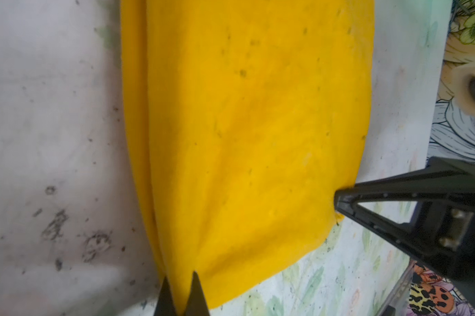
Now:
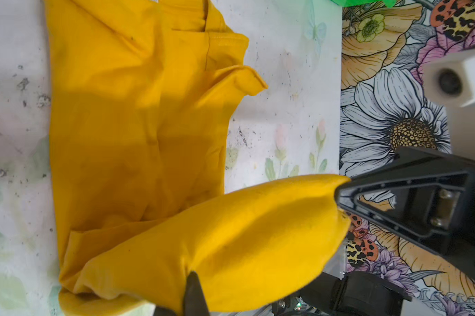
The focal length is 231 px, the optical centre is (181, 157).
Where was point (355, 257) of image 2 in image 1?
[419, 303]
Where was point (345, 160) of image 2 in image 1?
hidden
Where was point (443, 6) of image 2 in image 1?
out of view
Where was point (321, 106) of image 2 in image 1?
[417, 132]
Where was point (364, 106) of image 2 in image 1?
[459, 127]
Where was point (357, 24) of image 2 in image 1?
[464, 19]
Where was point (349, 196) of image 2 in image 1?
moved
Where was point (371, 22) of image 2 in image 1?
out of view
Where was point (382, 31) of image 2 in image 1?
out of view
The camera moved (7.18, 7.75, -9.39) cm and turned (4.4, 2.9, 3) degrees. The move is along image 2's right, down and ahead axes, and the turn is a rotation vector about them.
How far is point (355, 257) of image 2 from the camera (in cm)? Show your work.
Same point in image 1: (419, 303)
Lens distortion: small, but non-square pixels can throw off triangulation
Depth ≈ 65.3 cm
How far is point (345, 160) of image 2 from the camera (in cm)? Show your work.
Same point in image 1: hidden, so can't triangulate
Depth ≈ 65.8 cm
